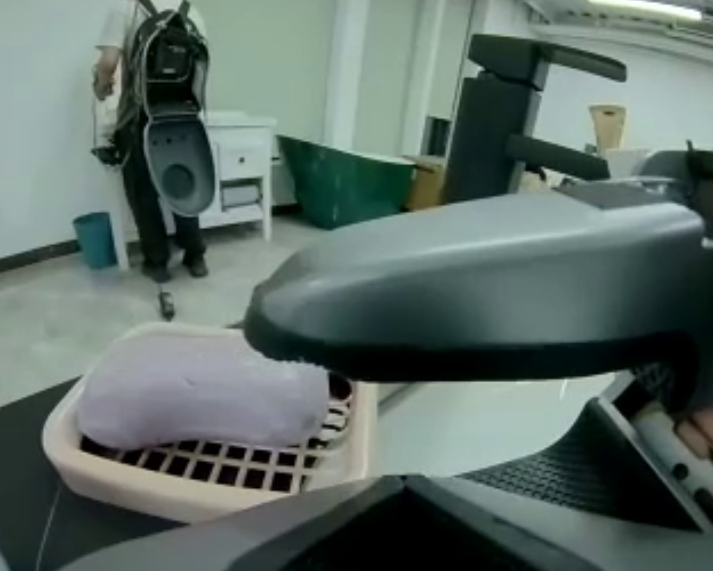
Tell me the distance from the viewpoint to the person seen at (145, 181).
Around 149.0 cm.

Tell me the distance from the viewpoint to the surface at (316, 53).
Around 255.2 cm.

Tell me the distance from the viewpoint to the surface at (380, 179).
Around 256.0 cm.

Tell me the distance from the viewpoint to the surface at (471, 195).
Around 23.1 cm.

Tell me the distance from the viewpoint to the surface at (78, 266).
Around 183.7 cm.

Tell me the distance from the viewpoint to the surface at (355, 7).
Around 242.4 cm.

